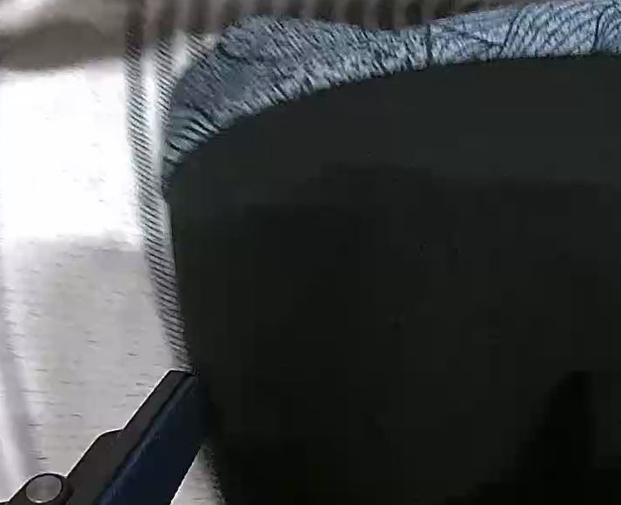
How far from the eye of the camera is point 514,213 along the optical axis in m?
0.138

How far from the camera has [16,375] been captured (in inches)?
6.07

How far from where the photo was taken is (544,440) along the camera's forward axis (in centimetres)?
12.3

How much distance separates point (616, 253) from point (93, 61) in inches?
7.23

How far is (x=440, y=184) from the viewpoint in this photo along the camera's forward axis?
0.456ft

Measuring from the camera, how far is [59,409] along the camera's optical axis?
0.511ft

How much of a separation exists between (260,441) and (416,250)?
2.47 inches

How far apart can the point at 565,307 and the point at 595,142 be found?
0.053 meters

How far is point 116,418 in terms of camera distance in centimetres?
16.1

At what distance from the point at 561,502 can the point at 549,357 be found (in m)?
0.041

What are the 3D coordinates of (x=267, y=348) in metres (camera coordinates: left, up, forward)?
(0.011, -0.024, 0.133)

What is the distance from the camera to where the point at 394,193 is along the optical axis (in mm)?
138

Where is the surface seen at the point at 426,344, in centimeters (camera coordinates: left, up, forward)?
(-2.8, -2.3, 13.0)

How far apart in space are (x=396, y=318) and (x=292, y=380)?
0.030m

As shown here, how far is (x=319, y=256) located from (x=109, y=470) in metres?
0.074

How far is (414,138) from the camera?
0.143m

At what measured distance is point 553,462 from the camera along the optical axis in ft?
0.400

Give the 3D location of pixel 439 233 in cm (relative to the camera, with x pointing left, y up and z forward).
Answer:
(-3.3, 0.5, 13.6)
